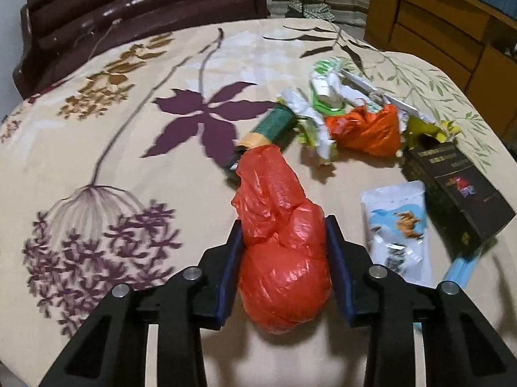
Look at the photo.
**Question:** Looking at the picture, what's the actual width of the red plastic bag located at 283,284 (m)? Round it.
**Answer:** 0.04 metres

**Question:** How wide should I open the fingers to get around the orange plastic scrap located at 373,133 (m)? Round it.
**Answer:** 0.03 metres

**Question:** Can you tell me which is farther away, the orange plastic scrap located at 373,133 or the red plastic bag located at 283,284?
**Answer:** the orange plastic scrap

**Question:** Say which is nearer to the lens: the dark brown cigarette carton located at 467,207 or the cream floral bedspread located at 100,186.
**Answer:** the dark brown cigarette carton

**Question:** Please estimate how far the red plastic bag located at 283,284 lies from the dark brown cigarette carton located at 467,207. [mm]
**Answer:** 123 millimetres

